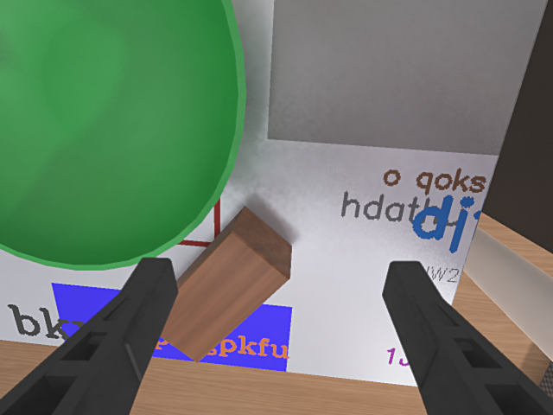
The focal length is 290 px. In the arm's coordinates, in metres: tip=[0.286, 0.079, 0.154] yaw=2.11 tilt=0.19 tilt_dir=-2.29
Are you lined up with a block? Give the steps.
Block: at (226, 284)
Spot straight below the gripper: (288, 204)
Offset right in the image ≈ -0.029 m
Offset up in the image ≈ -0.031 m
Image right, in the arm's axes = (cos(yaw), sin(yaw)) = (cos(2.11), sin(2.11)) = (-0.513, 0.858)
Image up, in the arm's axes = (-sin(yaw), cos(yaw)) = (-0.858, -0.513)
Move = offset right · image right + offset up · image up = -0.029 · (-0.513, 0.858) + (-0.031) · (-0.858, -0.513) = (0.041, -0.009) m
Goal = tip + move = (0.286, 0.079) + (0.041, -0.009) = (0.327, 0.070) m
Distance to move = √(0.041² + (-0.009)²) = 0.042 m
Lined up (within 0.02 m)? 0.042 ≥ 0.02, so no
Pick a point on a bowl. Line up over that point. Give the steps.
Bowl: at (114, 125)
Spot straight below the gripper: (288, 204)
Offset right in the image ≈ -0.093 m
Offset up in the image ≈ 0.043 m
Image right, in the arm's axes = (cos(yaw), sin(yaw)) = (cos(2.11), sin(2.11)) = (-0.513, 0.858)
Image up, in the arm's axes = (-sin(yaw), cos(yaw)) = (-0.858, -0.513)
Move = offset right · image right + offset up · image up = -0.093 · (-0.513, 0.858) + 0.043 · (-0.858, -0.513) = (0.011, -0.102) m
Goal = tip + move = (0.286, 0.079) + (0.011, -0.102) = (0.297, -0.023) m
Distance to move = √(0.011² + (-0.102)²) = 0.103 m
Already lined up (within 0.02 m)? 0.103 ≥ 0.02, so no
